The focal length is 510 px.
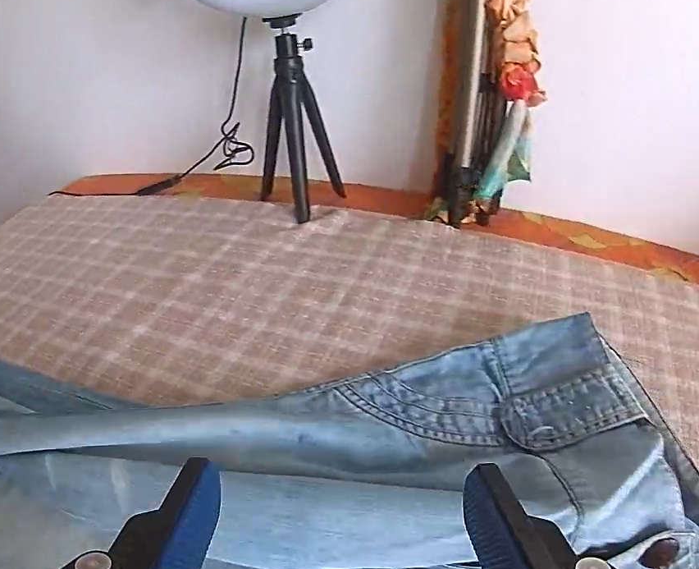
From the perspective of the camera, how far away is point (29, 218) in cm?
65.0

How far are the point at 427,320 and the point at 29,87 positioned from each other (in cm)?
78.6

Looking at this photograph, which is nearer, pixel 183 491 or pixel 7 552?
pixel 183 491

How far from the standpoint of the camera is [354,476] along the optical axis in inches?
10.73

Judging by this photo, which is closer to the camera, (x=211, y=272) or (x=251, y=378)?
(x=251, y=378)

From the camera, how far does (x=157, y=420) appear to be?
0.299 meters

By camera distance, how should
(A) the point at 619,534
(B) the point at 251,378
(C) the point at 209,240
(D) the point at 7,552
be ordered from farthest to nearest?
(C) the point at 209,240 → (B) the point at 251,378 → (D) the point at 7,552 → (A) the point at 619,534

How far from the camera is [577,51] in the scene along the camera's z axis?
17.77 inches

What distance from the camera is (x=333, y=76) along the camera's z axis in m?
0.564

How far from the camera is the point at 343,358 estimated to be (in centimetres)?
38.1

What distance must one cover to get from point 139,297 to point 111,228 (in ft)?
0.583

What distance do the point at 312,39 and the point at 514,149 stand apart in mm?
261

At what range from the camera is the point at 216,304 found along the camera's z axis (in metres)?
0.441

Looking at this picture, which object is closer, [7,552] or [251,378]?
[7,552]

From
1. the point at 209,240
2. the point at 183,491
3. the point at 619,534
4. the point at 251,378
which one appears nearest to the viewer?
the point at 183,491

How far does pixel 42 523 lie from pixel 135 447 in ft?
0.284

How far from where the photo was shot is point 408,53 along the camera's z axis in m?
0.520

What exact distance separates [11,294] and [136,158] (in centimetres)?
33.1

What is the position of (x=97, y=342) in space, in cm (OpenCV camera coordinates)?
(-22.4, 4.8, 40.5)

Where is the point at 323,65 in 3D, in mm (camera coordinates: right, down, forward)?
(-29, -261, 558)

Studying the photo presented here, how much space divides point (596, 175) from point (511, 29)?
0.204m

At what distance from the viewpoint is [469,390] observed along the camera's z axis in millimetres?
329

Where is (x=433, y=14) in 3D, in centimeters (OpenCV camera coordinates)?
(9.1, -29.3, 48.4)
